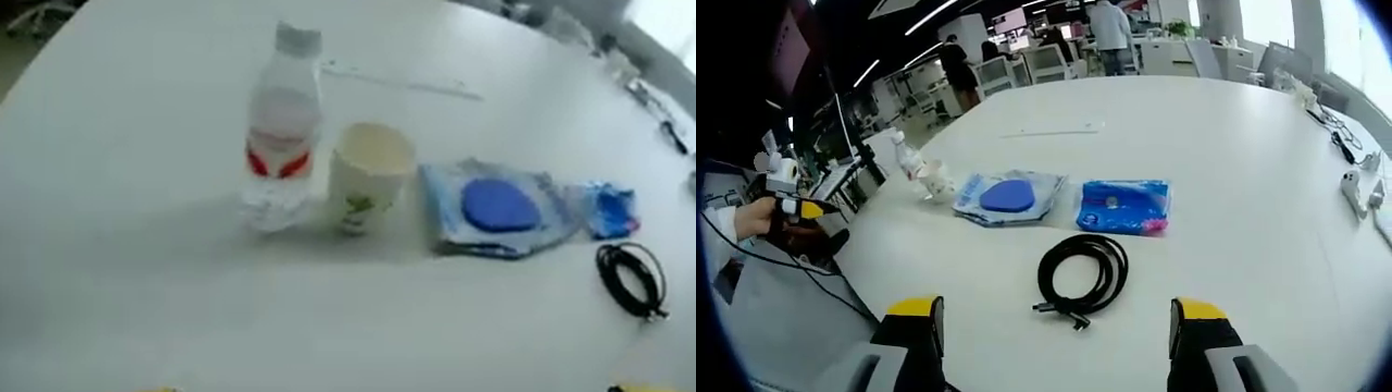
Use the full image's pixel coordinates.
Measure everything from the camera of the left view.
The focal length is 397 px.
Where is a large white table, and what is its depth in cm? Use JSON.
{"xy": [306, 383], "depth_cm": 25.5}
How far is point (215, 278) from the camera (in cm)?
28.4
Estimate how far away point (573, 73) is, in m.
0.976
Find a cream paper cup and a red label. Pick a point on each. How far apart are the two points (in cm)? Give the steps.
Cream paper cup: at (370, 176), depth ~ 29.3 cm
Red label: at (291, 165), depth ~ 27.3 cm
Gap across the image ~ 5.5 cm
Depth gap = 29.3 - 27.3 = 2.0 cm
Total distance = sqrt(gap across the image**2 + depth gap**2) = sqrt(5.5**2 + 2.0**2) = 5.9 cm
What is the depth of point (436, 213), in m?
0.394
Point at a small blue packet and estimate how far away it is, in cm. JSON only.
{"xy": [609, 209], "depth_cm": 51.3}
